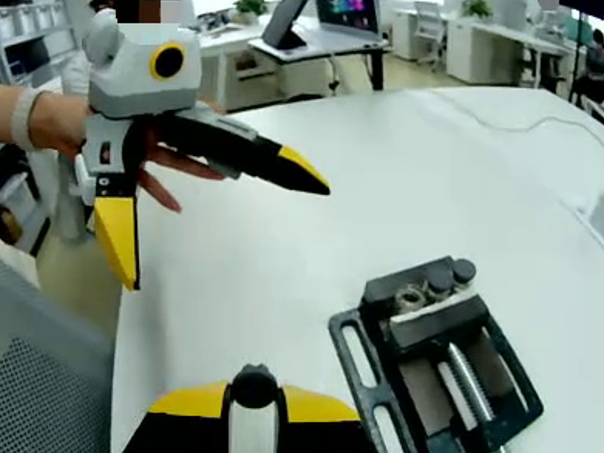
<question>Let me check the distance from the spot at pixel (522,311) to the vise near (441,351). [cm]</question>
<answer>~12.2 centimetres</answer>
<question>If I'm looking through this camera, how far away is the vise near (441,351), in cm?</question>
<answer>~19.9 centimetres</answer>
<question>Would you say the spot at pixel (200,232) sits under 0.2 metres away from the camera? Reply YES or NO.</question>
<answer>NO</answer>
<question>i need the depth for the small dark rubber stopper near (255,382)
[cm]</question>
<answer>~11.5 centimetres</answer>
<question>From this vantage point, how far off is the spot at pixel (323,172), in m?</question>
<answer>~0.434 metres</answer>
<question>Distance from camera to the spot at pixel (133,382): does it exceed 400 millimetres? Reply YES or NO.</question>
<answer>NO</answer>
